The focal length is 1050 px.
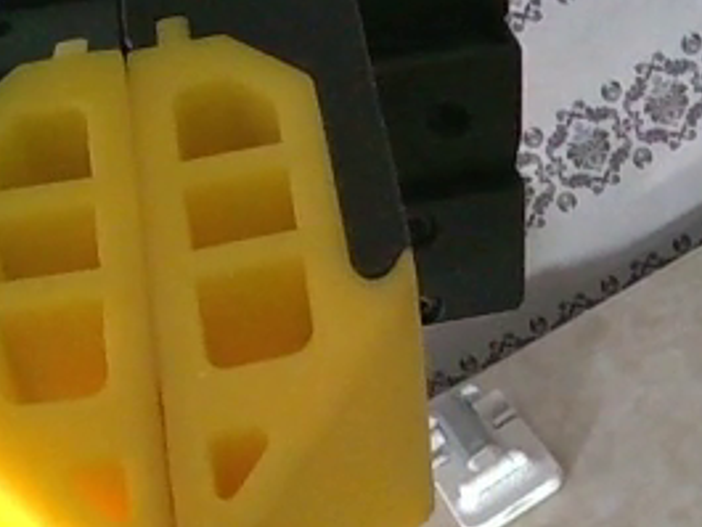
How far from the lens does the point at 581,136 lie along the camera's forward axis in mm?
731

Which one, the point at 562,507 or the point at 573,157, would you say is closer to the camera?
the point at 562,507

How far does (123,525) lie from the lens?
86mm

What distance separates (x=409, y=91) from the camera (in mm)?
151

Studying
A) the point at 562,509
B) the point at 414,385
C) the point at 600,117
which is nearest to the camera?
the point at 414,385

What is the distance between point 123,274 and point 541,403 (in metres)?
0.578

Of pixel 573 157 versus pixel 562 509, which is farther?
pixel 573 157

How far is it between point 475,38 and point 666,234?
2.145 feet

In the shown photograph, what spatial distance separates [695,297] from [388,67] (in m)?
0.554

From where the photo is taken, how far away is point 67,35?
12.3cm

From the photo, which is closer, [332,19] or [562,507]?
[332,19]

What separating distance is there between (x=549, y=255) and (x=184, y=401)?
694mm

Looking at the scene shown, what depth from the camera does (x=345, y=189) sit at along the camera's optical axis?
0.103 meters

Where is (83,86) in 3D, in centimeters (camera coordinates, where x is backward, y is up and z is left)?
(-11.2, 1.9, 2.8)

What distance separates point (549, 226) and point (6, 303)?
26.90 inches

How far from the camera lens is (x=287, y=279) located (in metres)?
0.099

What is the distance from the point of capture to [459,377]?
0.793m

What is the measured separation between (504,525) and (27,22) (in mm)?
507

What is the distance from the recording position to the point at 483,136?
0.515 feet

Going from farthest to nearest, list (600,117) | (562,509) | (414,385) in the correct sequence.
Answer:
1. (600,117)
2. (562,509)
3. (414,385)

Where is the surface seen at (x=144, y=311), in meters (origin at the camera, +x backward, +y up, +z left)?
(-0.097, -0.005, 0.019)

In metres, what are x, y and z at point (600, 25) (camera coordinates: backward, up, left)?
(-0.701, 0.154, -0.162)

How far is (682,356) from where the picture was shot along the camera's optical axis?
62.2 centimetres
